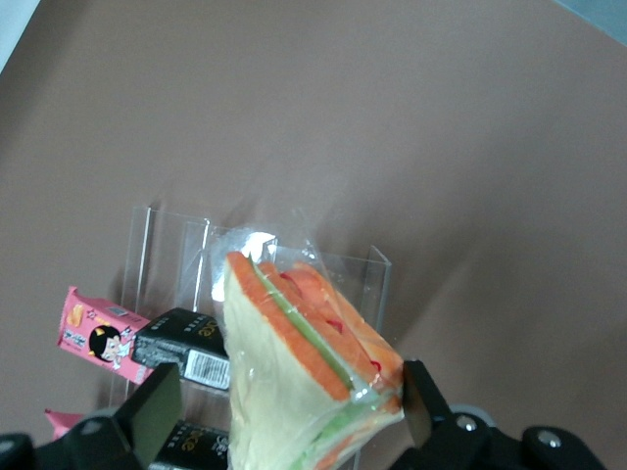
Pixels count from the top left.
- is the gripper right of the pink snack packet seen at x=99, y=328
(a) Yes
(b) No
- a
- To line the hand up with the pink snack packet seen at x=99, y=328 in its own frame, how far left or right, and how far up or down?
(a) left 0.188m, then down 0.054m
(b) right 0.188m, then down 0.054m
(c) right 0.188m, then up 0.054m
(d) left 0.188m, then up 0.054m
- a
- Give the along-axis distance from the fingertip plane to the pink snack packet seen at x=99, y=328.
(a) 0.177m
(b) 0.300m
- a
